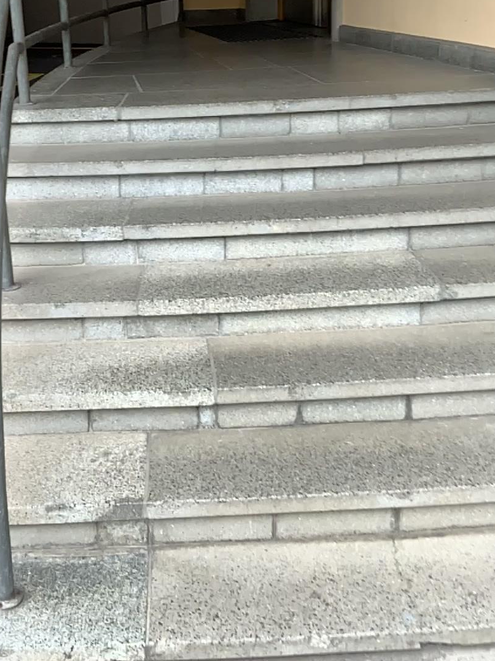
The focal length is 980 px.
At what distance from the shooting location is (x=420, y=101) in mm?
3913

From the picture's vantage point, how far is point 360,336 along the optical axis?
2.88m

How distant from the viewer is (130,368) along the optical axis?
2.76 m

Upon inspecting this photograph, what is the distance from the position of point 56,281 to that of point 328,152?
44.6 inches

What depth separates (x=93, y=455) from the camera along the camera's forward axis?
256 cm

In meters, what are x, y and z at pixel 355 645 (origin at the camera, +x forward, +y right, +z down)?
(2.15, 0.23, 0.66)

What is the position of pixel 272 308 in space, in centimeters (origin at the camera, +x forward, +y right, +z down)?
(296, 8, -7)

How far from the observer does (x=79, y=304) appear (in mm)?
2947

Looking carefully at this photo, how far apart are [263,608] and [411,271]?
126cm

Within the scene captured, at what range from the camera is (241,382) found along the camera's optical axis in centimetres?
273

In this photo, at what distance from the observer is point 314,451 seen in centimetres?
257

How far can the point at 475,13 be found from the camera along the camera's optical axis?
4225 millimetres

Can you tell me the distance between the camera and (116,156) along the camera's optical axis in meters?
3.45

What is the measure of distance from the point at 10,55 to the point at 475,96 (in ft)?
6.10

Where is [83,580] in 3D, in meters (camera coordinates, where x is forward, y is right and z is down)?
(2.30, -0.38, 0.57)
